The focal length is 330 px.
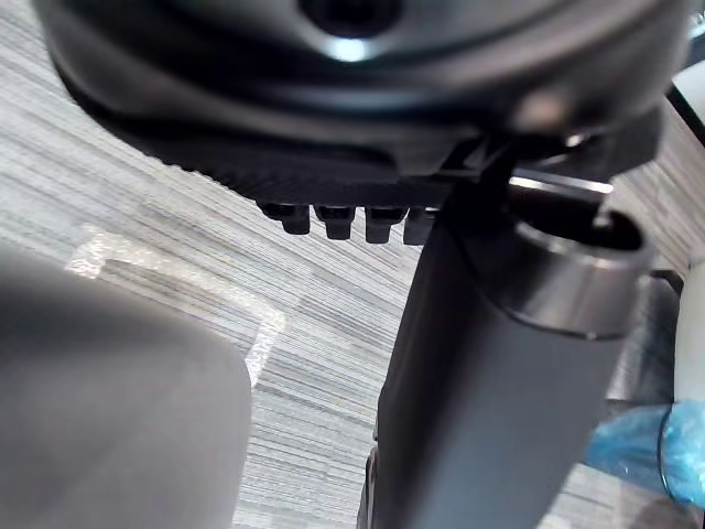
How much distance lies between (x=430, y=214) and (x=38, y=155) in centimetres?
60.3

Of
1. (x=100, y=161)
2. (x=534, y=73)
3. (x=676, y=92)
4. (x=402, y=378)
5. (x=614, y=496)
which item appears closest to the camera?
(x=534, y=73)

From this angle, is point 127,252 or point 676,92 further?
point 676,92

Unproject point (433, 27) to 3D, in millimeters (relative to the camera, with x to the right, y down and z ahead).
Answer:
(7, -27, 35)

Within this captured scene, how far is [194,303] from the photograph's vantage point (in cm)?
51.1

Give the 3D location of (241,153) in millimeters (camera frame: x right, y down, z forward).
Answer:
(-19, -20, 50)

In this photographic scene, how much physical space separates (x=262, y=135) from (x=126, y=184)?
1.863 ft

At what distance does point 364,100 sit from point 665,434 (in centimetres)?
90.1

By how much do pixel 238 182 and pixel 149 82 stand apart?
0.065 feet

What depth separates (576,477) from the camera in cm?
85.3

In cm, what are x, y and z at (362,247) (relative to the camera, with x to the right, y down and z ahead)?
(-0.7, -7.0, 65.6)

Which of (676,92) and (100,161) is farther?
(676,92)

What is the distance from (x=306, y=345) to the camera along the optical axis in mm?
588

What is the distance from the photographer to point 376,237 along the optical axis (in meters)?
0.127

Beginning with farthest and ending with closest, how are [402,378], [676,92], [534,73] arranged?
[676,92]
[402,378]
[534,73]

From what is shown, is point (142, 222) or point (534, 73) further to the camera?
point (142, 222)

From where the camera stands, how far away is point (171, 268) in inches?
19.71

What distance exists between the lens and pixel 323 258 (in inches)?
24.25

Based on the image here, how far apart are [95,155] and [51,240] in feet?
0.440

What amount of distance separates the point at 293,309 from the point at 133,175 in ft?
1.033

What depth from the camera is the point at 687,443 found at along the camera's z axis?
0.606 meters

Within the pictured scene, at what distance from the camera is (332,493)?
1.911ft

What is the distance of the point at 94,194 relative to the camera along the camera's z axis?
1.524ft
